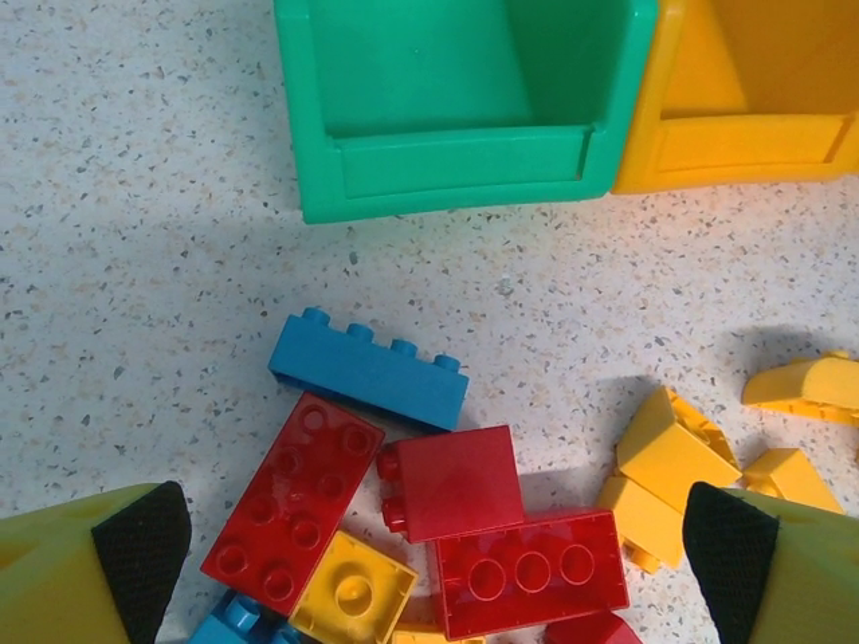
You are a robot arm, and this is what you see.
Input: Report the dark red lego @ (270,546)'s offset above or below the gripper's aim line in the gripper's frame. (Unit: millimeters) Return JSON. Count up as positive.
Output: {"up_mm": -64}
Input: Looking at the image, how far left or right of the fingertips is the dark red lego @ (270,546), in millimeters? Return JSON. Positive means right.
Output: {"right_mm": -52}
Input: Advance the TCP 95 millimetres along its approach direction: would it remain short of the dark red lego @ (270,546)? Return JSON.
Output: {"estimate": false}
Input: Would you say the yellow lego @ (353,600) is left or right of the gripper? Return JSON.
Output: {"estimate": "left"}
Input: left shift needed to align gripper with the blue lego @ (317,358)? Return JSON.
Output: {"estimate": true}
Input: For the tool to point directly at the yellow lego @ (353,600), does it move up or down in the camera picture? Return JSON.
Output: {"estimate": "down"}
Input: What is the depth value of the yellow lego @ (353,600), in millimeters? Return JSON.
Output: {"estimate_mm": 174}
